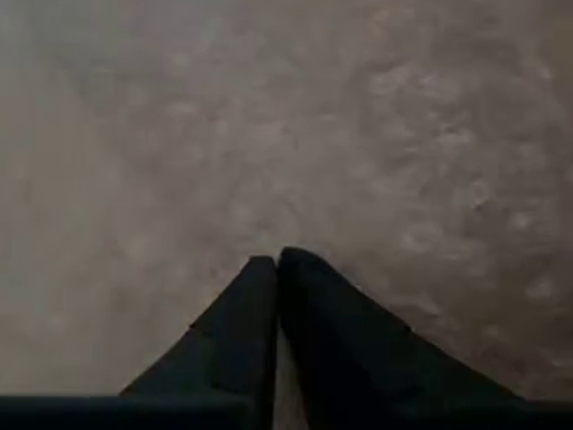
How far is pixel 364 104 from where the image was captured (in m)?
0.109

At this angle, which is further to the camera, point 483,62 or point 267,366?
point 483,62

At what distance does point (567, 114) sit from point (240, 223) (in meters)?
0.062

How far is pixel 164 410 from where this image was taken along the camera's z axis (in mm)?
34

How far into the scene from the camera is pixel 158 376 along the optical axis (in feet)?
0.199

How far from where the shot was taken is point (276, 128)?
0.113m

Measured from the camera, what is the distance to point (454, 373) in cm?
6.6

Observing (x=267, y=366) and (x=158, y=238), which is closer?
(x=267, y=366)

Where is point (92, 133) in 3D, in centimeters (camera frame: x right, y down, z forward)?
(-4.6, -1.9, 12.5)

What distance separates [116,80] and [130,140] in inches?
0.61

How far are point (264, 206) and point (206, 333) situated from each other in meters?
0.044

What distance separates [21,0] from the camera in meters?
0.136

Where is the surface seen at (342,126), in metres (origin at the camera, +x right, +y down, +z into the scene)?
(0.011, -0.017, 0.110)

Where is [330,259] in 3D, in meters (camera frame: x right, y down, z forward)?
(0.008, 0.008, 0.108)

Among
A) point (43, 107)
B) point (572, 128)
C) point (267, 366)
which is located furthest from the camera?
point (43, 107)

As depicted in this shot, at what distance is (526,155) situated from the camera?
3.95 inches

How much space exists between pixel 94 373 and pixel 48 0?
0.093m

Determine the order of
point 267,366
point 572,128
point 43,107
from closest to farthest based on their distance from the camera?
point 267,366 < point 572,128 < point 43,107

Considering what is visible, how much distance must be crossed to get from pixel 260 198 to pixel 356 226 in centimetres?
2.0

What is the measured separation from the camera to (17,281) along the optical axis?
0.126 m

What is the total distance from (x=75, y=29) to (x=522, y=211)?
0.108m

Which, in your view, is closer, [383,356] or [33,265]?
[383,356]

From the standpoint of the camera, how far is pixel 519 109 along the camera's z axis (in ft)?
0.333
